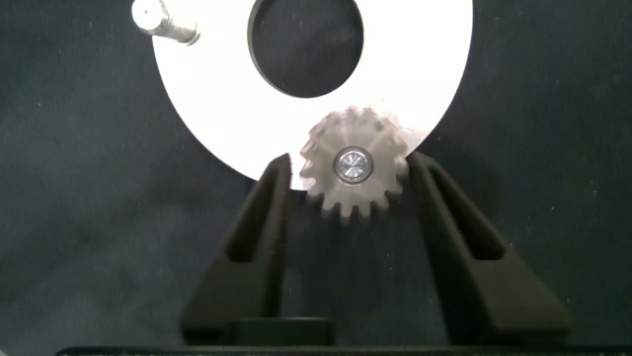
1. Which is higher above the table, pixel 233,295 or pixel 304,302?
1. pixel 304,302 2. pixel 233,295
2.
